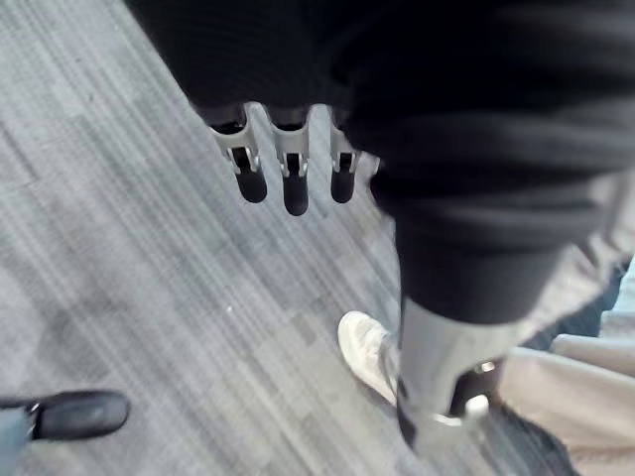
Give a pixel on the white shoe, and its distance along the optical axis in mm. column 368, row 357, 627 millimeters
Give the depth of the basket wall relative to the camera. I don't see the basket wall anywhere in the frame.
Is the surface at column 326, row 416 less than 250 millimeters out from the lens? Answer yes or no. no
